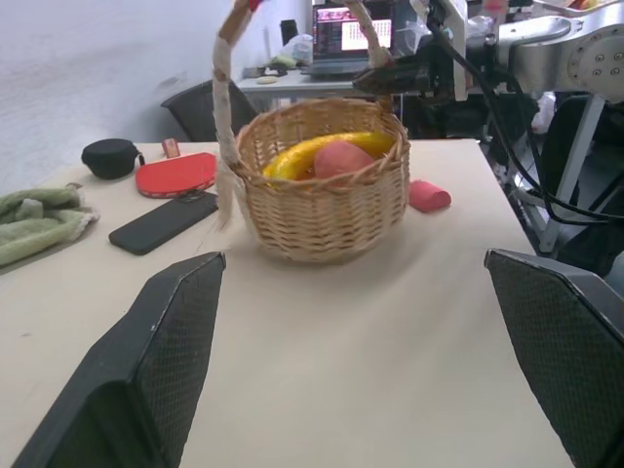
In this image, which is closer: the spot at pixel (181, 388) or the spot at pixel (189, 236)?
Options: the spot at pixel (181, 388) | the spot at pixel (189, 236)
the spot at pixel (181, 388)
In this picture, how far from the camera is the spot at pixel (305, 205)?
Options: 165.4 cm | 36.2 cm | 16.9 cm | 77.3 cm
36.2 cm
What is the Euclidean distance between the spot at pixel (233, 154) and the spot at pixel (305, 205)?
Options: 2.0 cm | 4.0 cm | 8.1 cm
8.1 cm
